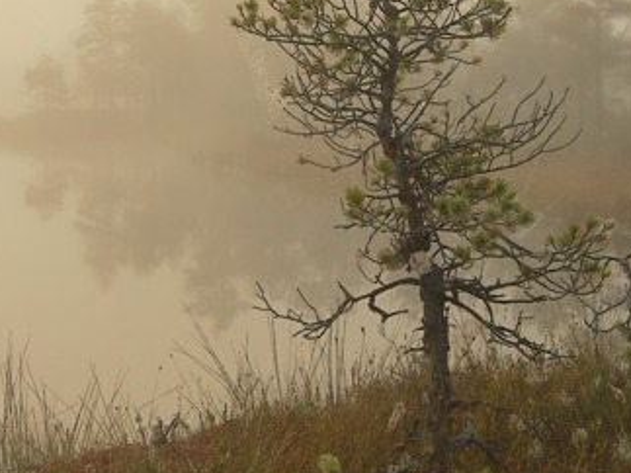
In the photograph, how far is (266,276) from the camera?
14.7 metres

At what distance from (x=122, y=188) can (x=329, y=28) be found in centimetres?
2468

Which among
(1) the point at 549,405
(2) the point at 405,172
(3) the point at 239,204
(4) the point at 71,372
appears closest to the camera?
(2) the point at 405,172

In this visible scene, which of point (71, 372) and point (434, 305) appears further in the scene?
point (71, 372)

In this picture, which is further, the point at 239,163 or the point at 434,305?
the point at 239,163

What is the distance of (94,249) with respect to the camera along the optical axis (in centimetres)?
1732

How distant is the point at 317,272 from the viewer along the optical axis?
48.9 ft

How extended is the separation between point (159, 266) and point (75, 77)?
4220cm

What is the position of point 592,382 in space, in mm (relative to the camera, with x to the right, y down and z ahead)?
(1411, 741, 4934)

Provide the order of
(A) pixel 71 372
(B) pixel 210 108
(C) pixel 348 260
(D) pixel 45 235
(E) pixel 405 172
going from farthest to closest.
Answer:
(B) pixel 210 108, (D) pixel 45 235, (C) pixel 348 260, (A) pixel 71 372, (E) pixel 405 172

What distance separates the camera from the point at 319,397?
17.7ft

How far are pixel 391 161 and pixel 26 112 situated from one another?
55.3 metres

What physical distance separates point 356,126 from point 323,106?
0.25 metres

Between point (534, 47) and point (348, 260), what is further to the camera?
point (534, 47)

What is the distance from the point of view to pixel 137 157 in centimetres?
4006

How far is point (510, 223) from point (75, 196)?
2366 cm

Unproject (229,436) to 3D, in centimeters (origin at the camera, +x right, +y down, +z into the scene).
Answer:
(-43, 101, 486)

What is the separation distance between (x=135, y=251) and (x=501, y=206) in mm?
14126

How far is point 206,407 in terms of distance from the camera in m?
6.36

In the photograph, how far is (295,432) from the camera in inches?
192

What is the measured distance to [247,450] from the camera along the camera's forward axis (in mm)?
4479

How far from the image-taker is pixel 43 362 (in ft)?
31.1

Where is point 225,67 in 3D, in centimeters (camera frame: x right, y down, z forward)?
(-406, -762, 4379)
